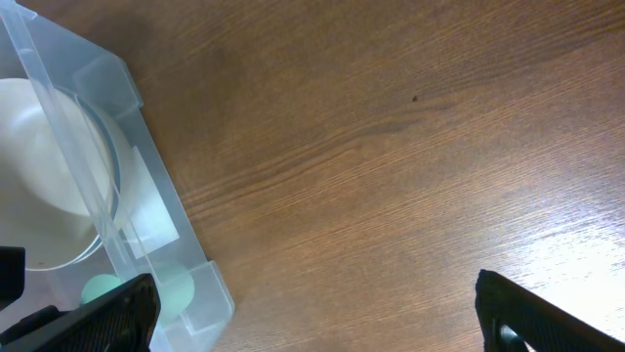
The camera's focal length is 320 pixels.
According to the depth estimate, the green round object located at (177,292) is 383 mm from the camera.
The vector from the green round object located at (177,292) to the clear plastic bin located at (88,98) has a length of 261 mm.
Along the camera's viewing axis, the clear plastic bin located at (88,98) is 384 mm out.
